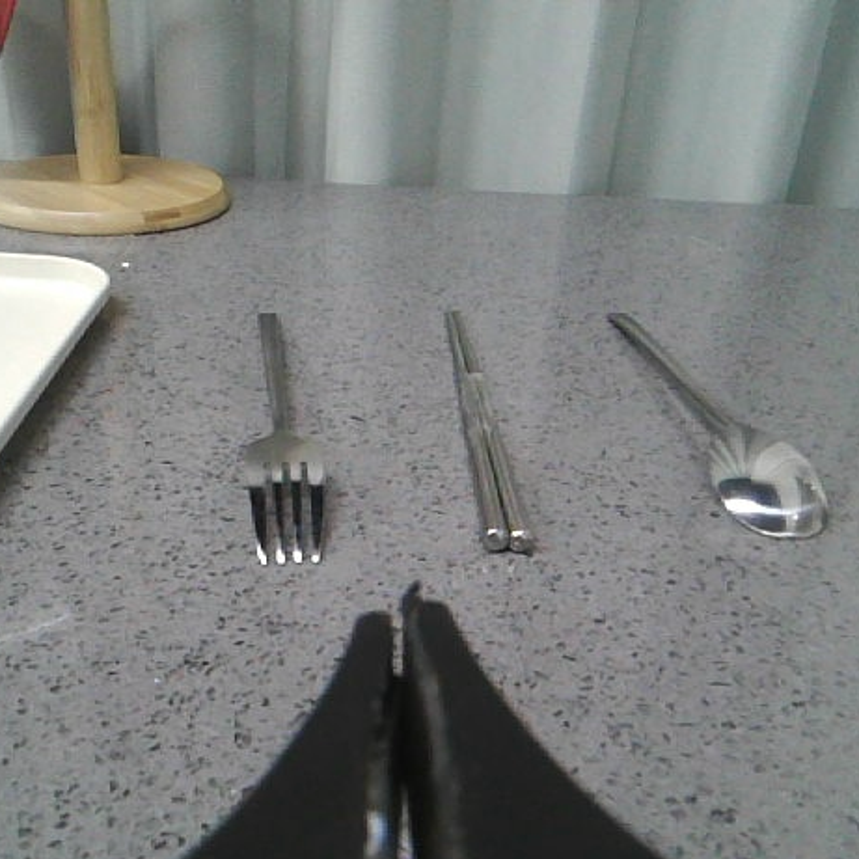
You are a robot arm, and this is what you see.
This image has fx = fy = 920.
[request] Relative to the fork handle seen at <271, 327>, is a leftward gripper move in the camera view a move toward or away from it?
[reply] toward
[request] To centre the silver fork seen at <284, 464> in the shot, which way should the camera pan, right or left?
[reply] left
